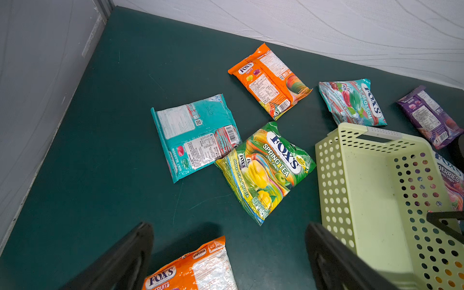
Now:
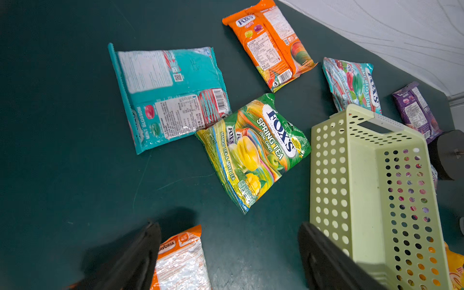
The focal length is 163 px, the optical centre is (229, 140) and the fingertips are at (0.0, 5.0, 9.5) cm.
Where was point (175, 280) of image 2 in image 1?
[208, 280]
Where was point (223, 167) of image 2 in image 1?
[239, 187]
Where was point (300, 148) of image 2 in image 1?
[305, 164]
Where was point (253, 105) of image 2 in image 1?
[258, 134]
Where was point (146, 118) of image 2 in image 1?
[178, 156]
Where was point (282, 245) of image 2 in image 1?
[298, 253]
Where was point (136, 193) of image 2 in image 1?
[174, 213]
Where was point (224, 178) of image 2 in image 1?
[240, 196]
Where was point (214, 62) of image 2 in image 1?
[224, 105]
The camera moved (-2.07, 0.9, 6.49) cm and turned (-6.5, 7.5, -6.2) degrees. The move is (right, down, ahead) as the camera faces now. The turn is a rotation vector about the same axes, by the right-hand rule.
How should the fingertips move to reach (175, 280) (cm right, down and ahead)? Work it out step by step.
In image 1: (208, 280)
Lens distortion: small
Corrected for the turn = (208, 280) rotated by (6.5, -7.5, 6.2) degrees = (175, 250)
Disparity in y = 250 - 280 = -30 px
Pixels from centre = 250 - 140 = 110 px
Depth = (focal length * move down - pixels from centre * move ahead) / disparity = (163 * 0.9 - 110 * 6.49) / (-30) = (146.7 - 713.9) / (-30) = -567.2 / (-30) = 18.9 cm
Right of the camera ~ -6.2 cm
Down from the camera ~ 15.3 cm
From the fingertips = (right, down, depth) - fingertips = (-6.2, 15.3, 18.9) - (0.0, 5.0, 9.5) = (-6.2, 10.3, 9.4) cm
Between the fingers? no
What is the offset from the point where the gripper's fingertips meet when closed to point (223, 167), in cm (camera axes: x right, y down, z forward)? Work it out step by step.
In image 1: (239, 187)
Lens distortion: small
Corrected for the turn = (239, 187) rotated by (6.5, -7.5, 6.2) degrees = (214, 167)
Disparity in x = 214 - 223 = -9 px, too small to triangulate
Estimated depth ~ 23.3 cm
Right of the camera ~ -0.8 cm
Down from the camera ~ 3.6 cm
From the fingertips = (right, down, depth) - fingertips = (-0.8, 3.6, 23.3) - (0.0, 5.0, 9.5) = (-0.8, -1.4, 13.8) cm
Between the fingers? no
